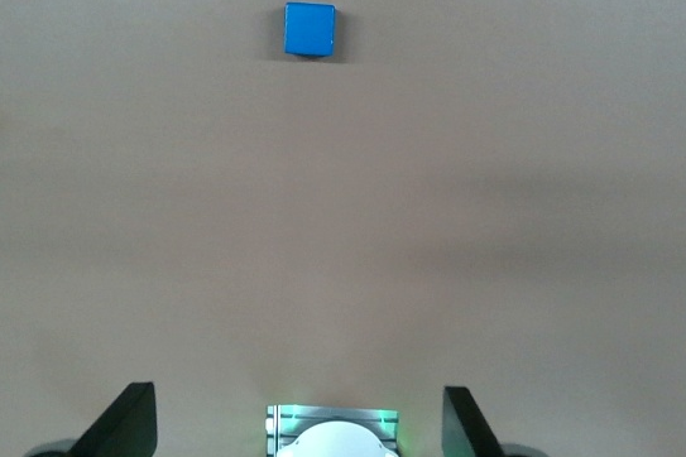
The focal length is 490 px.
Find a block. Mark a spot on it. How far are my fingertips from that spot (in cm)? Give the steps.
Where the fingertips would meet: pixel (304, 396), depth ≈ 16.4 cm
Block: pixel (310, 20), depth ≈ 49.8 cm
Forward = object depth - fingertip depth = 49.8 - 16.4 = 33.4 cm
Right of the fingertips ≈ -1.6 cm
Down from the fingertips ≈ -26.3 cm
Distance = √(forward² + right² + down²) = √(33.4² + (-1.6)² + (-26.3)²) = 42.5 cm
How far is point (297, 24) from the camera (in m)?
0.499
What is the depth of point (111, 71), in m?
0.561
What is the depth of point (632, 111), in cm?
57.7
